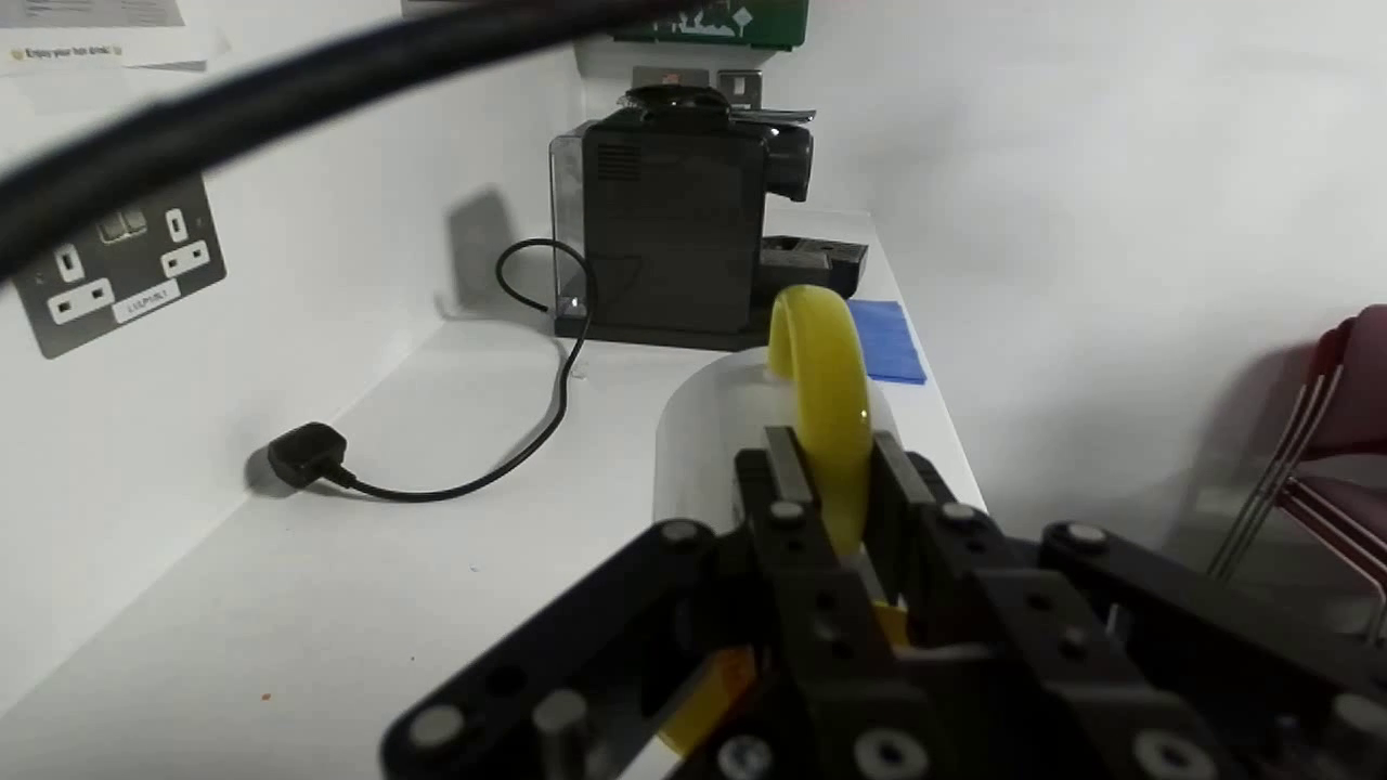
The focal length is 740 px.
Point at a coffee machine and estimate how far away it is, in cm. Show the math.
Position in the image: (666, 171)
Endpoints: (585, 256), (809, 178)
Size in the image = sqrt((809 - 585)^2 + (256 - 178)^2) = 237 px
Real size: about 25.4 cm
Depth = focal length * real size / size in the image = 740 * 25.4 / 237 = 79.3 cm
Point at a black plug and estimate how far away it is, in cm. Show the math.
Position in the image: (306, 453)
Endpoints: (309, 423), (310, 483)
Size in the image = sqrt((310 - 309)^2 + (483 - 423)^2) = 60 px
Real size: about 4.8 cm
Depth = focal length * real size / size in the image = 740 * 4.8 / 60 = 59.2 cm
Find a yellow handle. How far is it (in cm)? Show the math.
Position in the image: (816, 350)
Endpoints: (794, 429), (868, 404)
Size in the image = sqrt((868 - 794)^2 + (429 - 404)^2) = 78 px
Real size: about 1.7 cm
Depth = focal length * real size / size in the image = 740 * 1.7 / 78 = 16.1 cm
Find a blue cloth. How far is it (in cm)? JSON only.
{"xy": [883, 332], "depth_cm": 91.2}
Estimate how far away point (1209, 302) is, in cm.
141.5
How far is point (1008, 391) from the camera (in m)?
1.558
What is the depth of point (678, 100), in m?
1.128
